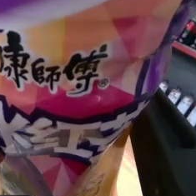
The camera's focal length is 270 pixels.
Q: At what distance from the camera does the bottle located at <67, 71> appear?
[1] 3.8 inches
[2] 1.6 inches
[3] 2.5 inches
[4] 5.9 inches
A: [3]
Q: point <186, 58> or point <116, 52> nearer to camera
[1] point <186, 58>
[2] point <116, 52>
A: [2]
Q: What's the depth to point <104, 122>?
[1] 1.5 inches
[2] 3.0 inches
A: [2]
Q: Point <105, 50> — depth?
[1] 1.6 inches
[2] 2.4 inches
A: [2]
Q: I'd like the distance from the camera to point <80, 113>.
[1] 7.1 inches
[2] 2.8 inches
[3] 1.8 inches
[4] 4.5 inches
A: [2]
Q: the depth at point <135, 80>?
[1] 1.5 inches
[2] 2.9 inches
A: [2]
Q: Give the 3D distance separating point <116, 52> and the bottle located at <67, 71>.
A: 0.5 inches
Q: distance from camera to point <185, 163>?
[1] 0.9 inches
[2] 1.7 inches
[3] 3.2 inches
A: [3]
